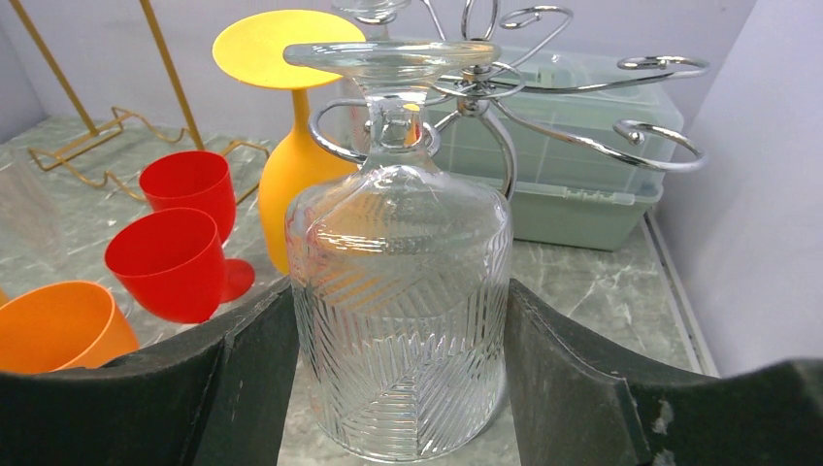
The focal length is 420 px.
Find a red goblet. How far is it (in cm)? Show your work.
Pixel: (164, 252)
Endpoints: (139, 219), (216, 308)
Span in the image = sqrt((216 - 139)^2 + (308 - 219)^2) = 118 px
Real span: about 10.3 cm
Distance from the camera = focal length * real span / span in the image = 420 * 10.3 / 118 = 36.7 cm
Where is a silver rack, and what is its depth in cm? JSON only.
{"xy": [476, 91], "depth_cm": 23.7}
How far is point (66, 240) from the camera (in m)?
0.58
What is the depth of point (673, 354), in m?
0.48
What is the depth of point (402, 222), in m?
0.10
